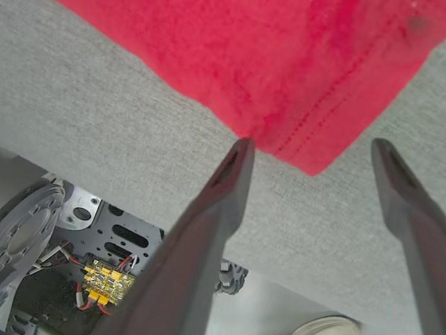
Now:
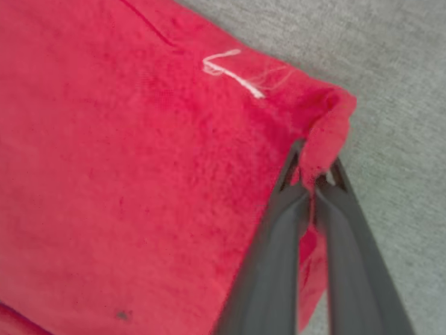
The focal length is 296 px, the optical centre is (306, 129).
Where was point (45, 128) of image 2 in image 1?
out of view
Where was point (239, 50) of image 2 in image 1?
out of view
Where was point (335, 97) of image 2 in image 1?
moved
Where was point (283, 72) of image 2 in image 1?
out of view
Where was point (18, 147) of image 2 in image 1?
out of view
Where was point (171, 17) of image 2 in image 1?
out of view
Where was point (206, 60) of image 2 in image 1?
out of view
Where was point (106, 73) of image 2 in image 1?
out of view
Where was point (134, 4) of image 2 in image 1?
out of view
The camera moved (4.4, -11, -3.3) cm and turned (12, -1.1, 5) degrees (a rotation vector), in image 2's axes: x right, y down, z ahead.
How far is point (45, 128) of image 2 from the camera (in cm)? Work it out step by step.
Match in image 1: out of view, so can't triangulate
Estimated depth ~ 11.9 cm
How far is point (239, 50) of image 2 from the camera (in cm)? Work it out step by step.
Match in image 1: out of view, so can't triangulate
Estimated depth ~ 11.1 cm
